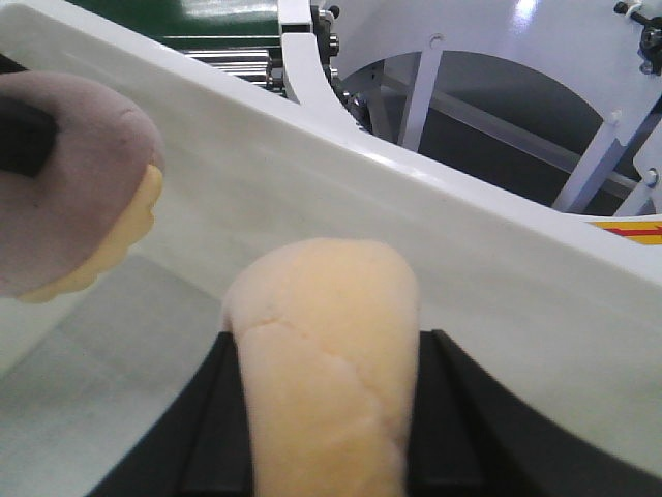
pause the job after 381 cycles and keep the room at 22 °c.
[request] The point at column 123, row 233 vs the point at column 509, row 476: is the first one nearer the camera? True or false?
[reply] False.
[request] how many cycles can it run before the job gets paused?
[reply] it should be paused after 381 cycles.
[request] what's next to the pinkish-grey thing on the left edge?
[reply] a dark black part
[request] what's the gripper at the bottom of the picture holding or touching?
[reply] it looks like it has a soft, rounded, peach-coloured thing between its dark fingers.
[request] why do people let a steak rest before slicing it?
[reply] resting helps the meat hold onto more of its juices when it's cut.
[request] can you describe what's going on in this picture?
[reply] the camera is looking down into a pale container with a smooth rim, with a blurry rounded object close up at the bottom and another soft-looking one at the left edge. past the rim there's some white and grey machinery with bolts, plus a bit of dark green and a coloured stripe.
